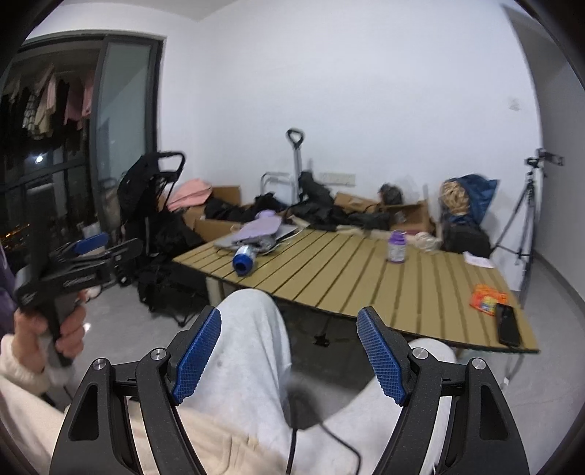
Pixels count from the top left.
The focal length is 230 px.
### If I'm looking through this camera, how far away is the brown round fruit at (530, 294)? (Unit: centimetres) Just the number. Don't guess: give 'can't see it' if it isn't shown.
can't see it

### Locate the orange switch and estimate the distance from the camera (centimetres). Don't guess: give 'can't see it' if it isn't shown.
can't see it

